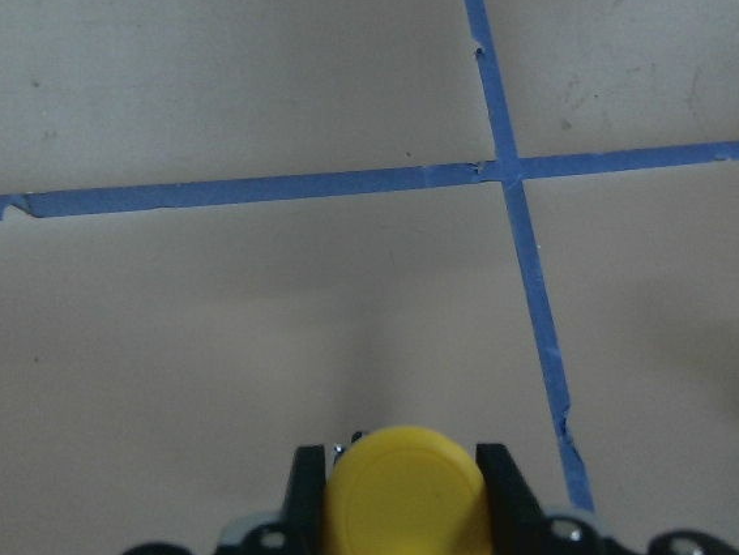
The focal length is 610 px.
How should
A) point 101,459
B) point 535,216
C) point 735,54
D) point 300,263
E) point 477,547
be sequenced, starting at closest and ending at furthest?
point 477,547 < point 101,459 < point 300,263 < point 535,216 < point 735,54

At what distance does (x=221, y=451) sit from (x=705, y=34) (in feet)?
1.013

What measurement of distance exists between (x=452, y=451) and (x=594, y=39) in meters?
0.235

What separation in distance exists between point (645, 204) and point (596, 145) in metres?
0.036

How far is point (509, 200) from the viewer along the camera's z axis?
270 millimetres

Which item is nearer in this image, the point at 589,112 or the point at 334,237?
the point at 334,237

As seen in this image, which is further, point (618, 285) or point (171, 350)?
point (618, 285)

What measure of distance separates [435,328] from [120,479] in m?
0.131

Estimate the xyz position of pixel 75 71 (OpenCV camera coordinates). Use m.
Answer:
(-0.118, -0.083, 0.239)

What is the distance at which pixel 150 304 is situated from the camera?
228mm

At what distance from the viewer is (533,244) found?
10.55 inches

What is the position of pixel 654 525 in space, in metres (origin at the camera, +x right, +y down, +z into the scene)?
(0.118, 0.103, 0.255)

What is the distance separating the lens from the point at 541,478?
24.8 centimetres

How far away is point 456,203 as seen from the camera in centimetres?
26.4

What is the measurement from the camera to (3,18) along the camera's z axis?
23.7 centimetres

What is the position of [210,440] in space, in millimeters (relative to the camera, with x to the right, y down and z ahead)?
(-58, 60, 224)

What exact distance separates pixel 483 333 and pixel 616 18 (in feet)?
0.578

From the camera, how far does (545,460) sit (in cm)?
25.0

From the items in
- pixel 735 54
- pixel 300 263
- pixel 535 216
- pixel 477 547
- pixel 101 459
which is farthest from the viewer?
pixel 735 54

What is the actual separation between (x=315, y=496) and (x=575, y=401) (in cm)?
15.9

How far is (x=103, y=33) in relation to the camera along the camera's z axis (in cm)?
24.5

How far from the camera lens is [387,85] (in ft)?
0.879

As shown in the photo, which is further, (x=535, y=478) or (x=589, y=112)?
(x=589, y=112)
